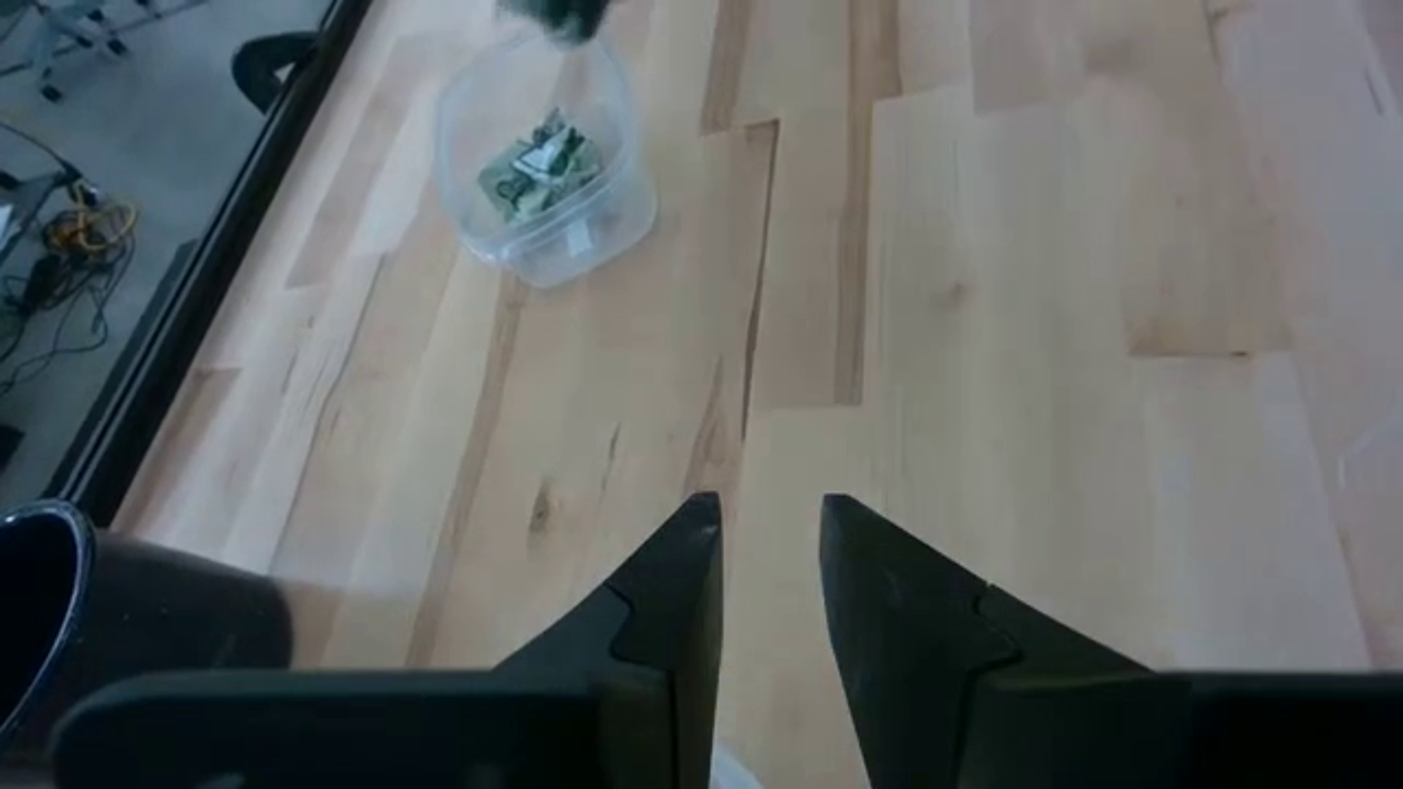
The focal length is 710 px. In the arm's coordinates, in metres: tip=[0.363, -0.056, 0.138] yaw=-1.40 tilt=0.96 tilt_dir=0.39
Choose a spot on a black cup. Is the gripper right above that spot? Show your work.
Black cup: pixel (90, 625)
Spot straight below the gripper: (870, 689)
Gap right in the image: about -0.240 m
Gap up in the image: about 0.018 m
Image right, in the arm's axes = (cos(yaw), sin(yaw)) = (cos(-1.40), sin(-1.40)) = (0.170, -0.985)
Image up, in the arm's axes = (-sin(yaw), cos(yaw)) = (0.985, 0.170)
Move = gap right * image right + gap up * image up = -0.240 * (0.170, -0.985) + 0.018 * (0.985, 0.170) = (-0.023, 0.239) m
Target = tip + move = (0.363, -0.056) + (-0.023, 0.239) = (0.340, 0.183) m
Length of the move = sqrt((-0.023)^2 + 0.239^2) = 0.240 m
Lined up (within 0.02 m)? 0.240 >= 0.02, so no
